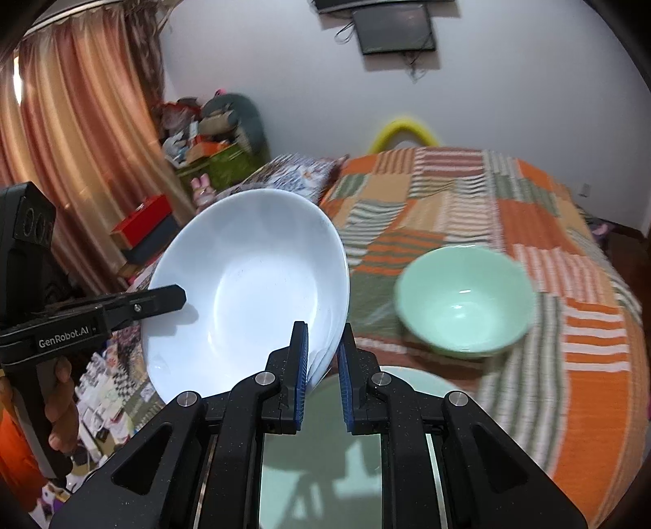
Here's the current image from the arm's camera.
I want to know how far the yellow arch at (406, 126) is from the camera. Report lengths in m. 1.18 m
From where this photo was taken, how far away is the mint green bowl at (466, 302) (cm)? 25 cm
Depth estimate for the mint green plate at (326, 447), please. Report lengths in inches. 7 in
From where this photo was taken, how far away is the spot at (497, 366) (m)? 0.19 m
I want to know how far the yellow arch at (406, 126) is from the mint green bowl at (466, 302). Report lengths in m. 1.30 m
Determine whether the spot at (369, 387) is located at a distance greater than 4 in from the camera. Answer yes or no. no
